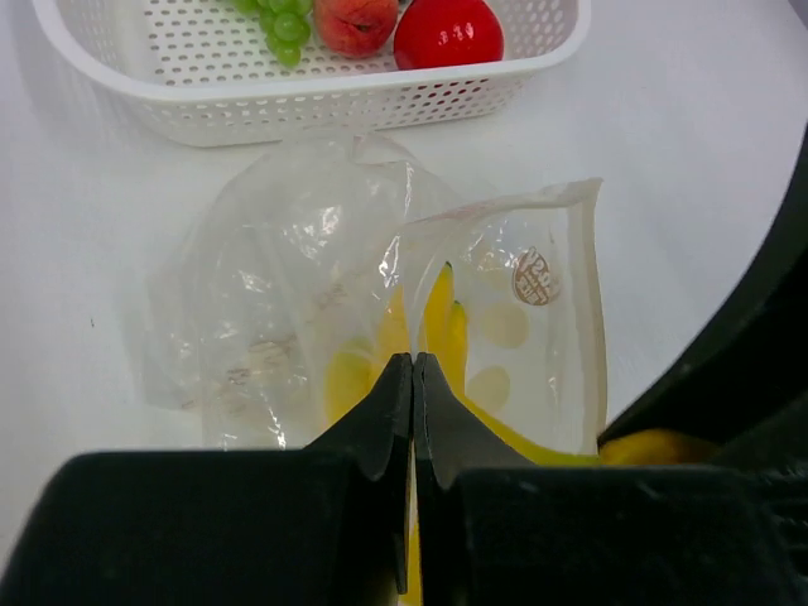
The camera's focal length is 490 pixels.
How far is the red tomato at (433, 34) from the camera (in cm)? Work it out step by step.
Actual size ~ 7.6 cm
Edges: (395, 34), (501, 34)
Size in the image = 501 - 395 = 106 px
Distance = focal length * actual size / size in the image = 490 * 7.6 / 106 = 35.1 cm
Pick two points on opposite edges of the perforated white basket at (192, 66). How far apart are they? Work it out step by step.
Actual size ~ 27.2 cm
Edges: (85, 73), (534, 73)
Size in the image = 534 - 85 = 449 px
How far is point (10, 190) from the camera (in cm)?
31.4
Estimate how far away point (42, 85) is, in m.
0.339
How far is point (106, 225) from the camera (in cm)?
32.1
